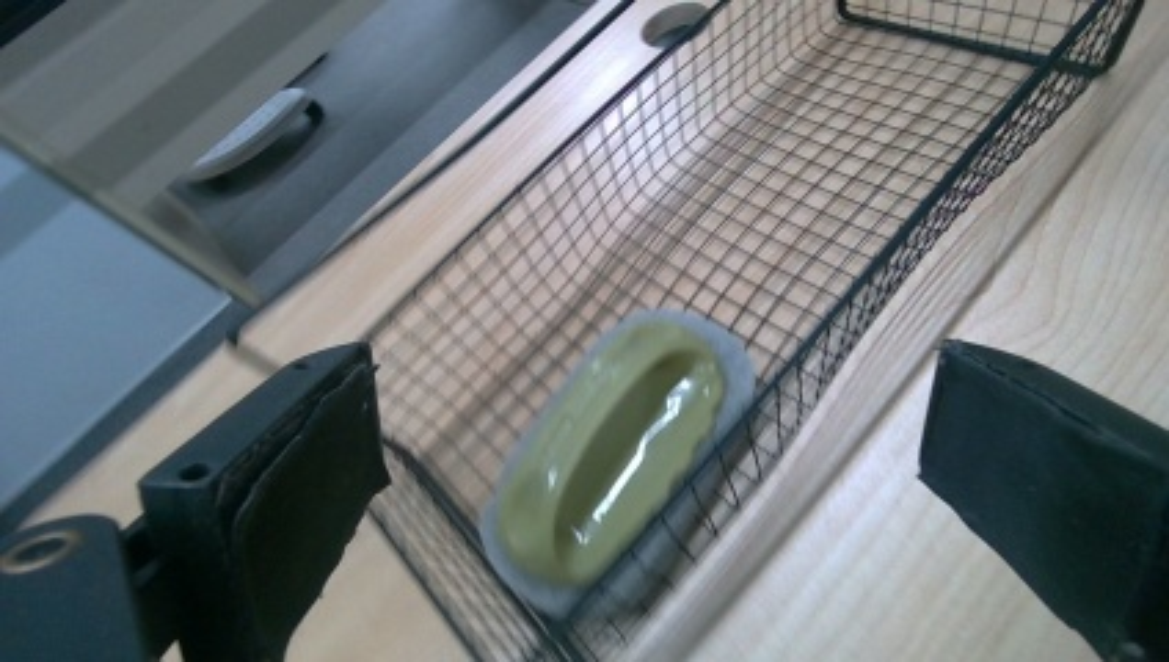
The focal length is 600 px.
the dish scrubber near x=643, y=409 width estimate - 5.7 cm
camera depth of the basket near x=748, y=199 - 31.5 cm
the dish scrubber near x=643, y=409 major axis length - 13.6 cm
